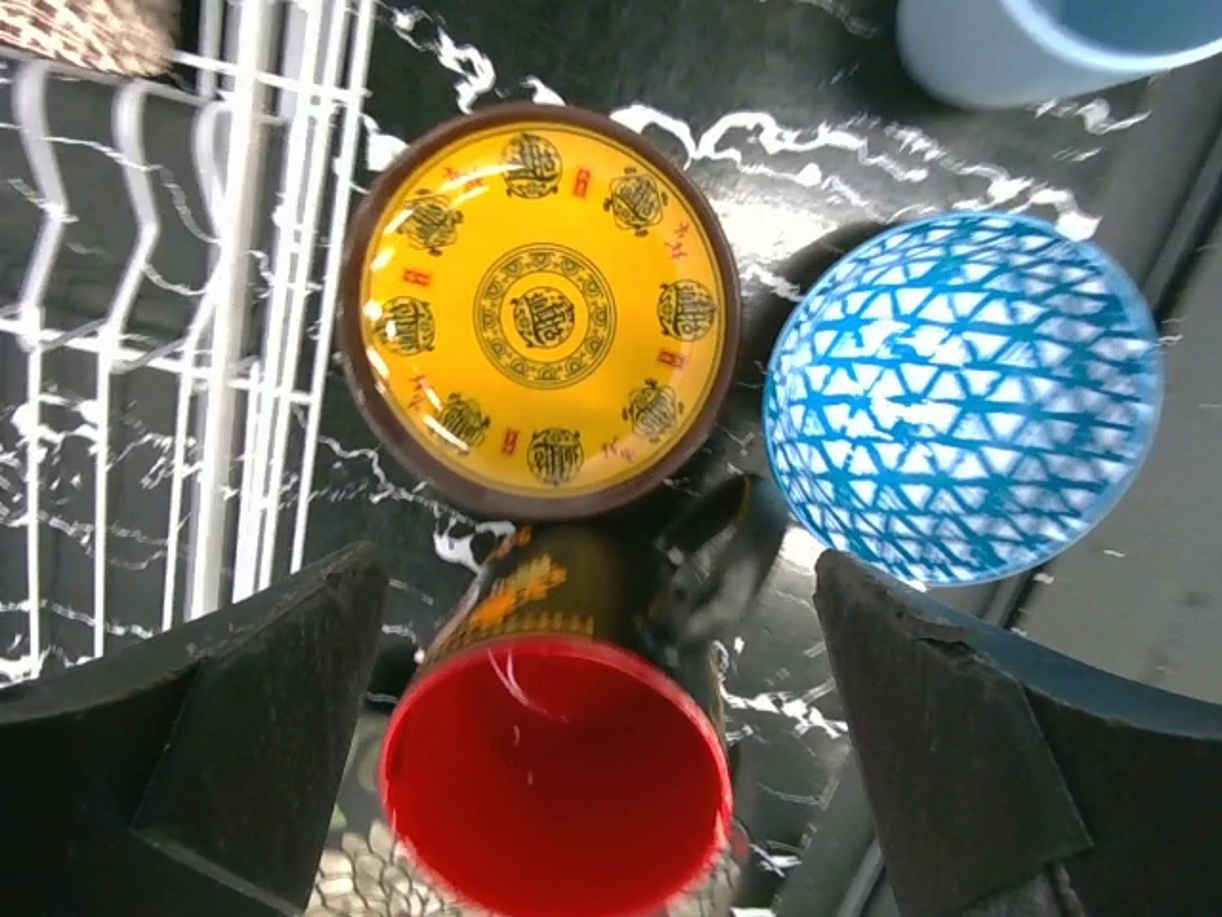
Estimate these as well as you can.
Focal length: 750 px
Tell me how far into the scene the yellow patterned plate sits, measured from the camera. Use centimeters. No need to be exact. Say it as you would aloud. twenty-eight centimetres
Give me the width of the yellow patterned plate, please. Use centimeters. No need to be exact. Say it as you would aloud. fifteen centimetres
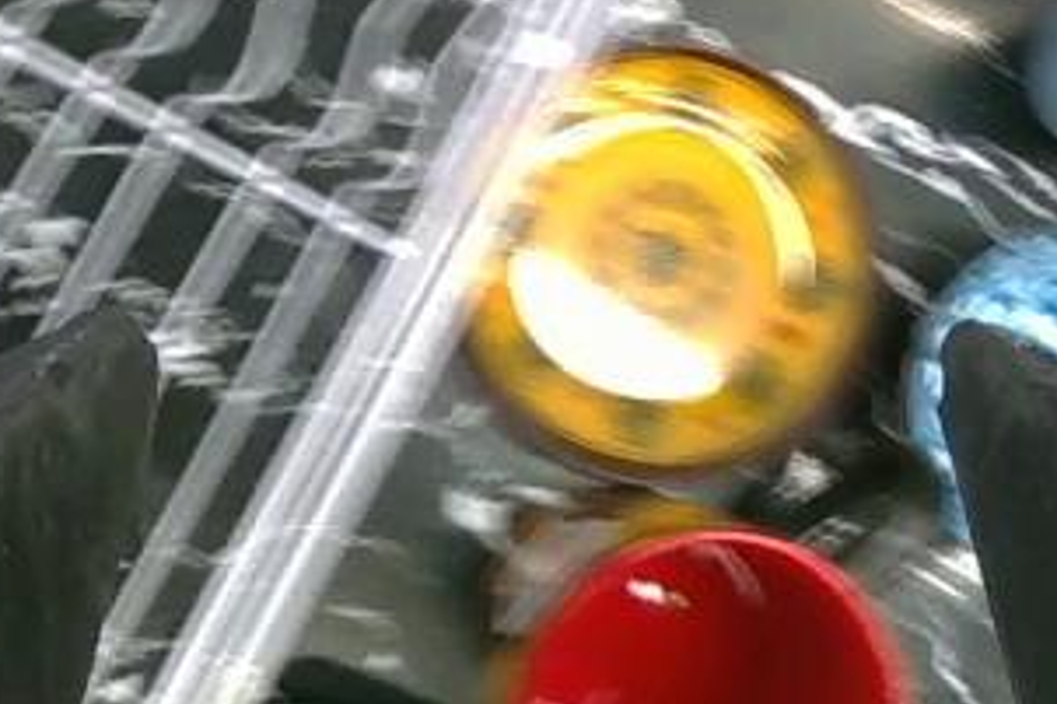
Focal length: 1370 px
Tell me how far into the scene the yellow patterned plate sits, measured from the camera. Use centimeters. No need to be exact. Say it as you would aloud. forty-seven centimetres
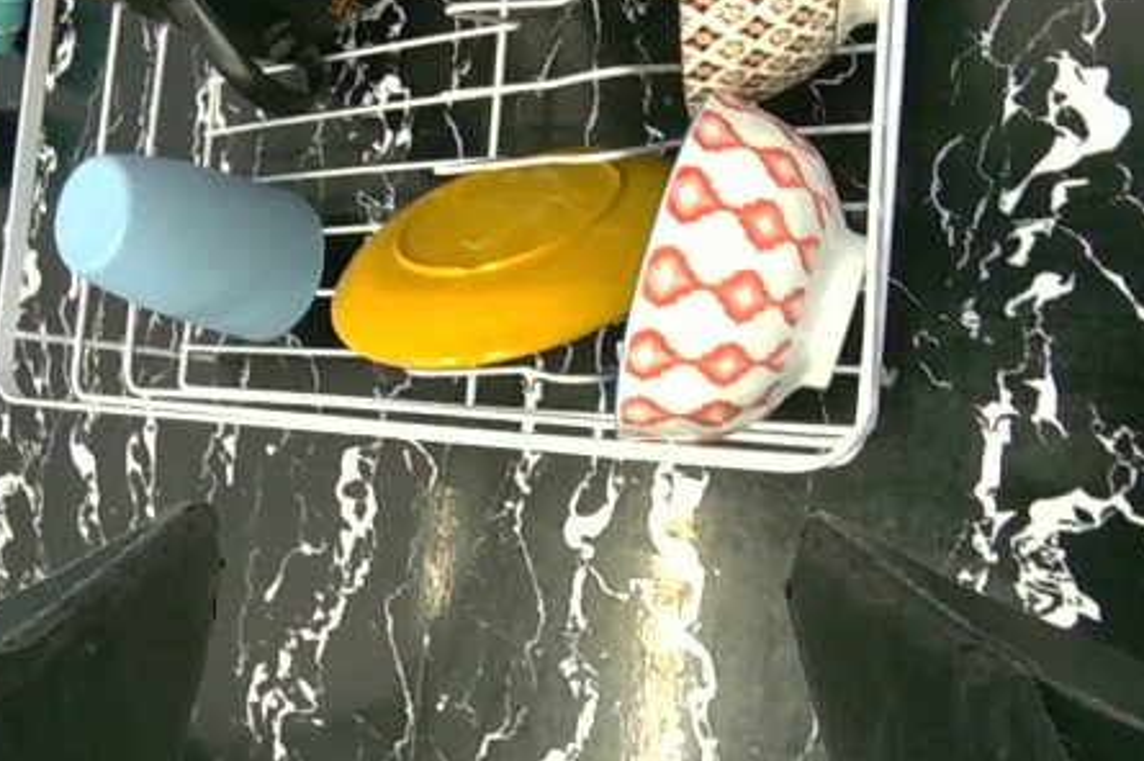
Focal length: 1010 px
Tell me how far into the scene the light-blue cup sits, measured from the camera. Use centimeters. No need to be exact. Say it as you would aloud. forty-four centimetres
